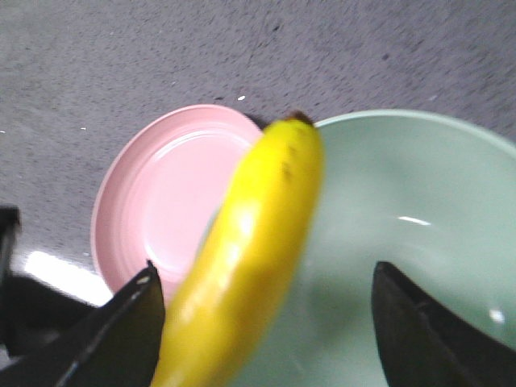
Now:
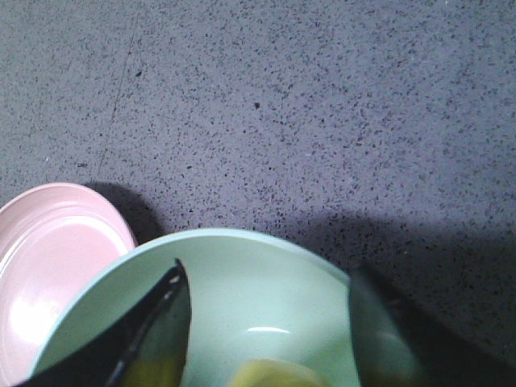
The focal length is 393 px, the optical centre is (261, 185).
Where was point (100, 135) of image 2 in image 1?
[236, 75]
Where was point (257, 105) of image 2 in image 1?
[386, 57]
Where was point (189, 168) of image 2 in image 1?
[316, 104]
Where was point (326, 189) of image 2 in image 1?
hidden
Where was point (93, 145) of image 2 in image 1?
[230, 83]
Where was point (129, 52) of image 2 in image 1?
[268, 11]
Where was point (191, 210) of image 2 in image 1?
hidden
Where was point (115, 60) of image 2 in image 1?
[255, 17]
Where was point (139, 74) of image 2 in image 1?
[276, 29]
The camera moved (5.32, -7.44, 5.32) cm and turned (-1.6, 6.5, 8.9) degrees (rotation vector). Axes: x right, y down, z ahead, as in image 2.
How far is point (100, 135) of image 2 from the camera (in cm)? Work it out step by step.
In image 1: (236, 75)
Lens distortion: small
Corrected for the turn = (236, 75) rotated by (1.6, -6.5, -8.9) degrees = (172, 70)
Disparity in x = 172 - 100 = 72 px
Pixels from centre = 172 - 261 = -89 px
Depth = (focal length × move right - pixels from centre × move ahead) / disparity = (393 × 5.32 - (-89) × 5.32) / 72 = (2090.76 - (-473.48)) / 72 = 2564.24 / 72 = 35.6 cm
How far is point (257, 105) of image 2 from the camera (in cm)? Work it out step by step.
In image 1: (386, 57)
Lens distortion: small
Corrected for the turn = (386, 57) rotated by (1.6, -6.5, -8.9) degrees = (318, 34)
Disparity in y = 34 - 105 = -71 px
Pixels from centre = 34 - 185 = -151 px
Depth = (focal length × move down - pixels from centre × move ahead) / disparity = (393 × (-7.44) - (-151) × 5.32) / (-71) = (-2923.92 - (-803.32)) / (-71) = -2120.6 / (-71) = 29.9 cm
